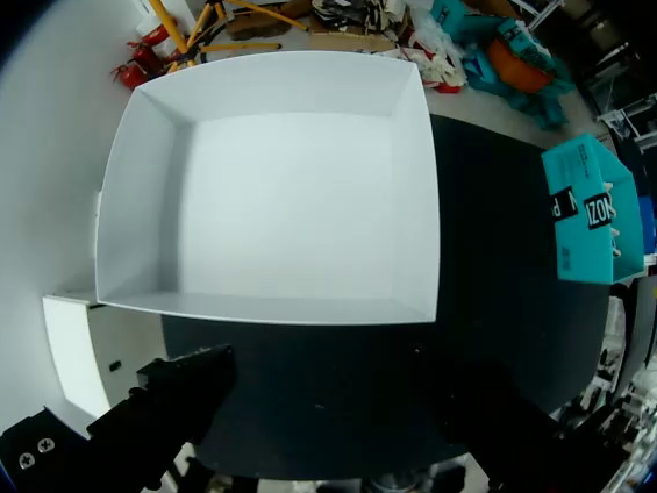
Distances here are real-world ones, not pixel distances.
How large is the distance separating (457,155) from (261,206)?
0.336m

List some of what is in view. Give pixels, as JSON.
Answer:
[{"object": "shoebox", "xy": [588, 212]}]

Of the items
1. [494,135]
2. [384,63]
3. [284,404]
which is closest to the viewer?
[384,63]

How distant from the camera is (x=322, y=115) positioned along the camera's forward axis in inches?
13.94

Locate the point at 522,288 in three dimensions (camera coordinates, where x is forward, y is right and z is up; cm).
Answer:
(35.4, 36.9, -7.2)

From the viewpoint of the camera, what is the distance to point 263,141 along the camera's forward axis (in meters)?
0.349

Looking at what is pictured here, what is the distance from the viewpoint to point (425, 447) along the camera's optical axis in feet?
1.075

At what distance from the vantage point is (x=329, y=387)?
0.331 meters

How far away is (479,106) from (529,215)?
4.284ft

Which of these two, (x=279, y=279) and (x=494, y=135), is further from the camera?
(x=494, y=135)

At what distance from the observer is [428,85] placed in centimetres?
112.6

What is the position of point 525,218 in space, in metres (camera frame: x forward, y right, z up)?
(0.363, 0.381, 0.064)

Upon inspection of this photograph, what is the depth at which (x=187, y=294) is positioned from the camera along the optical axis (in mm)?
317

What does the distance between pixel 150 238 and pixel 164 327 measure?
0.485 feet

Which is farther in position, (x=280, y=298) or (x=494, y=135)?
(x=494, y=135)

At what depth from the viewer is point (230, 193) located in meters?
0.343

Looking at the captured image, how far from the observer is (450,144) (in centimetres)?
36.4

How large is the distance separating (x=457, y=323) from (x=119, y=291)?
0.509 metres
